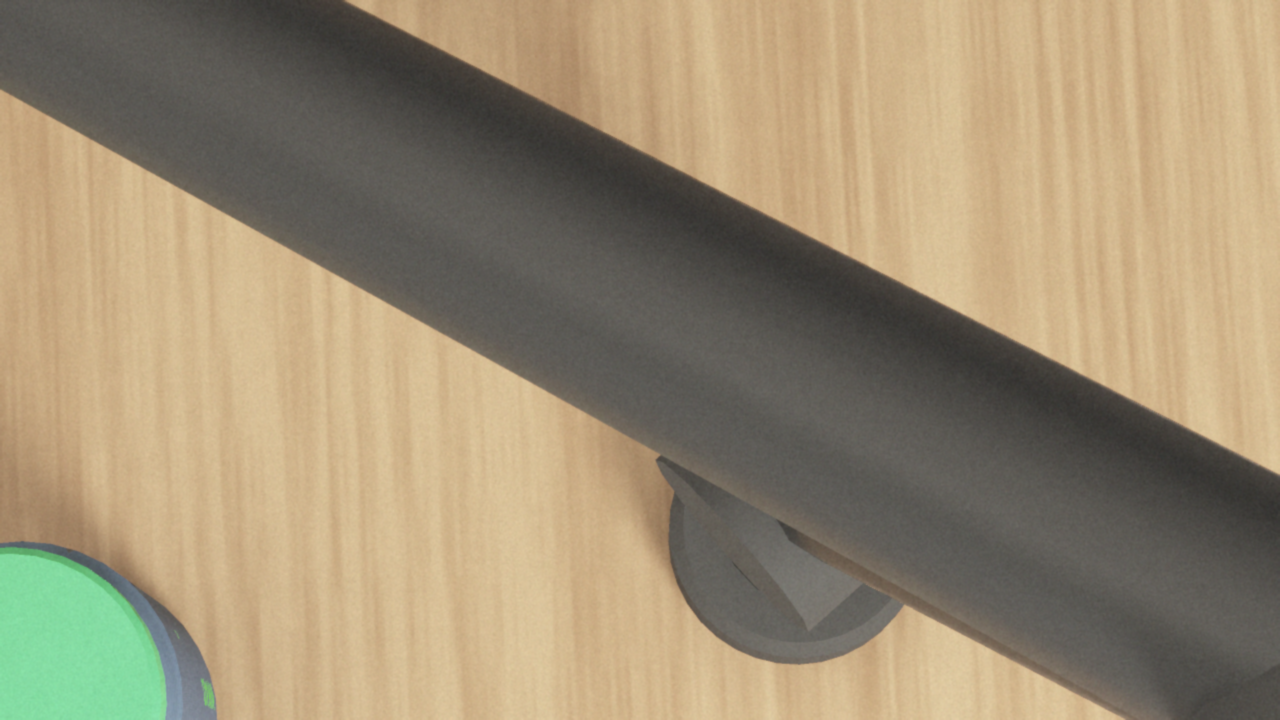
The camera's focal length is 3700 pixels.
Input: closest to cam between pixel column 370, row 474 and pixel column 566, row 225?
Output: pixel column 566, row 225
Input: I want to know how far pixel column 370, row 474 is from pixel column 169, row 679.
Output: 12.4 centimeters
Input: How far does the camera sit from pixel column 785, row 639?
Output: 106.0 centimeters
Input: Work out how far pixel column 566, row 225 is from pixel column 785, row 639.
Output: 46.5 centimeters
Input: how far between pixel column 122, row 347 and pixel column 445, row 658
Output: 13.5 centimeters
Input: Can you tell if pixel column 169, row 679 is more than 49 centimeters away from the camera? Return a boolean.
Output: true
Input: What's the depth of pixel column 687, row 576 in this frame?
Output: 106.5 centimeters
